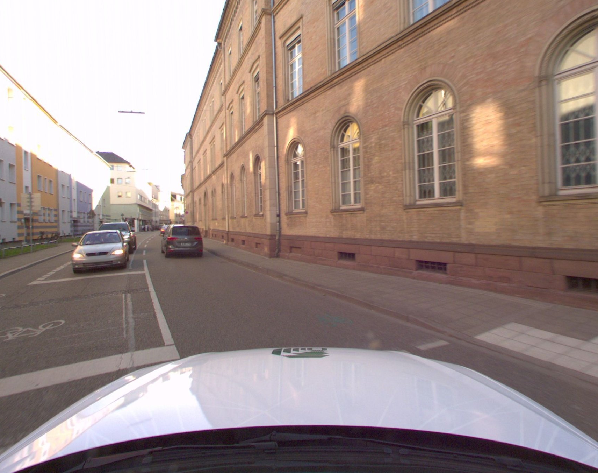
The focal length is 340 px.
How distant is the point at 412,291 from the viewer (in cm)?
689

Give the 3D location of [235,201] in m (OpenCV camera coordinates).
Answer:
(-4.10, -2.24, 21.65)

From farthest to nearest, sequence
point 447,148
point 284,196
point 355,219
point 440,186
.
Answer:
point 284,196, point 355,219, point 440,186, point 447,148

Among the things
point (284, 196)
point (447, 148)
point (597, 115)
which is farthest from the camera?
point (284, 196)

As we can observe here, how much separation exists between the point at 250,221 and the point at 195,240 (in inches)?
117

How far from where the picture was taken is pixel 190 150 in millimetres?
46607

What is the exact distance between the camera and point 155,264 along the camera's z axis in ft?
43.6

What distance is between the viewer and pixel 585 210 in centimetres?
544

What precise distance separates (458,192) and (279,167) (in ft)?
26.2

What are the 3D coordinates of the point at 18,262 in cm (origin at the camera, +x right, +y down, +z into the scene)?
(-1259, 115, 1512)

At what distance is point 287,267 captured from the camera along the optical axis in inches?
434

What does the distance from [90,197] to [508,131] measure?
53824 millimetres

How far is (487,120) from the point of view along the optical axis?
21.7 feet

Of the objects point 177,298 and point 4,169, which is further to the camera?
point 4,169

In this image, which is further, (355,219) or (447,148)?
(355,219)

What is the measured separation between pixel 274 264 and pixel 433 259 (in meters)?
5.73

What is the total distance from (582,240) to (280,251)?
9973mm

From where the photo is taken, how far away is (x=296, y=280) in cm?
913

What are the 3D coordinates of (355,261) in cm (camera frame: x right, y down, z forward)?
(166, 71, 1010)

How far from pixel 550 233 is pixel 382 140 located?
14.8ft

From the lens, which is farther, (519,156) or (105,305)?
(105,305)

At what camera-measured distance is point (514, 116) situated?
20.4 ft

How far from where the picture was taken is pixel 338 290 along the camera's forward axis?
24.4 ft
